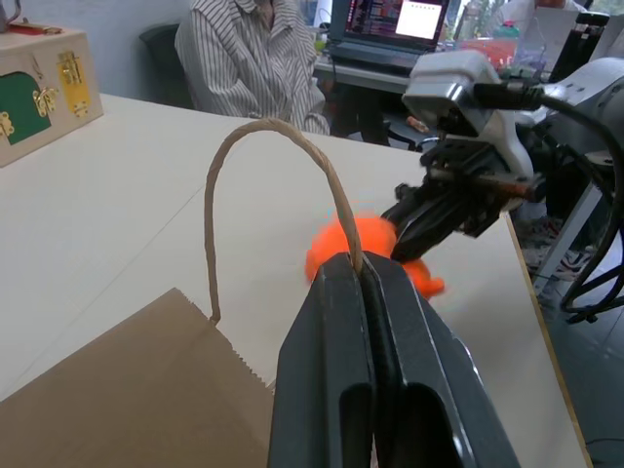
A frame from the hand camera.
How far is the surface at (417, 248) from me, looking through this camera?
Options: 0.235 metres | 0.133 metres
0.235 metres
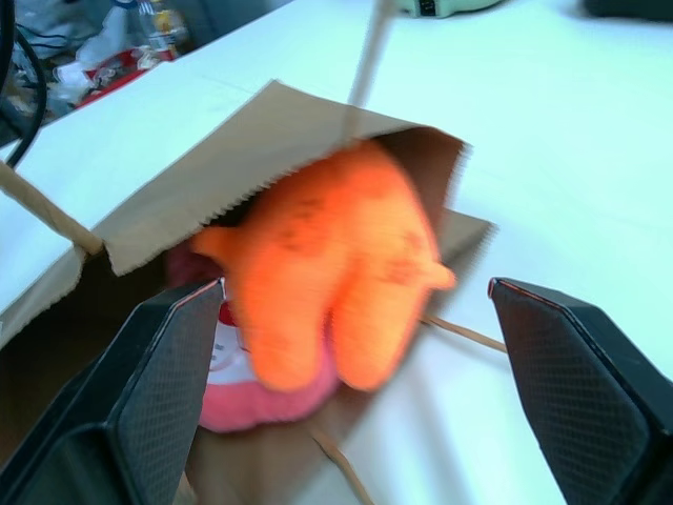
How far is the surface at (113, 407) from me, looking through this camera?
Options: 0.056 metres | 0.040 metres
0.056 metres
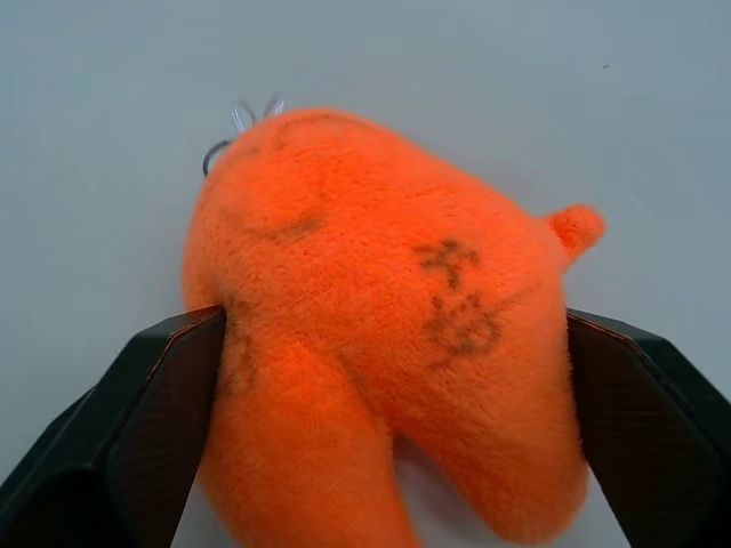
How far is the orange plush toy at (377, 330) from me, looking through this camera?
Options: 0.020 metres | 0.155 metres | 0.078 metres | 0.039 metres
0.078 metres
